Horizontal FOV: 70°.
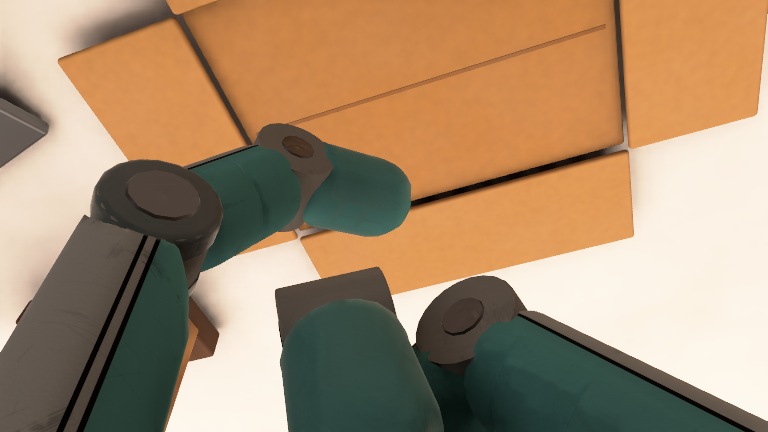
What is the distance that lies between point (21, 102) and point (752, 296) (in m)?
0.450

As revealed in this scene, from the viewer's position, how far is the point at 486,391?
9.0 centimetres

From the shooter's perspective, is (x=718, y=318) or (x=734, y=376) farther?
(x=734, y=376)

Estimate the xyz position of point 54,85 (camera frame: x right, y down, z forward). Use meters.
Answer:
(-0.161, -0.064, 0.267)

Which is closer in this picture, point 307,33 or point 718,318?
point 307,33

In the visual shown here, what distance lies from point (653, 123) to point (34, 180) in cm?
32.6

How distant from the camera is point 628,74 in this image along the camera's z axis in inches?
9.78

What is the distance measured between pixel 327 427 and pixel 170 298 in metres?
0.033

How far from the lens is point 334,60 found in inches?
9.83

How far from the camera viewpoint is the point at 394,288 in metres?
0.330

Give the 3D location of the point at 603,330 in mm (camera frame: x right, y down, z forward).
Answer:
(154, 80, 384)

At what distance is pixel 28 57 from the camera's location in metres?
0.258

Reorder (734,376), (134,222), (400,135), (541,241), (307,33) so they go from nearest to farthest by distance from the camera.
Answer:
(134,222), (307,33), (400,135), (541,241), (734,376)

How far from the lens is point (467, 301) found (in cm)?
10.5

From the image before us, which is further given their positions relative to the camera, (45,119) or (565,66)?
(45,119)

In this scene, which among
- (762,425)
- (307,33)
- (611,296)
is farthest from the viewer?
(611,296)

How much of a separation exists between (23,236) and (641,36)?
0.350 meters

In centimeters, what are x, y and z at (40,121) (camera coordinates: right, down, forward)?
(-17.2, -4.7, 27.4)

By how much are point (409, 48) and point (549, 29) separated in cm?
6.2

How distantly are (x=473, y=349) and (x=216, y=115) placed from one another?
0.660 ft

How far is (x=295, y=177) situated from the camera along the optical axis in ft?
0.412

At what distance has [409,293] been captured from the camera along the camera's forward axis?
1.177ft

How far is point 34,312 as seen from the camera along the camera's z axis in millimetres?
76
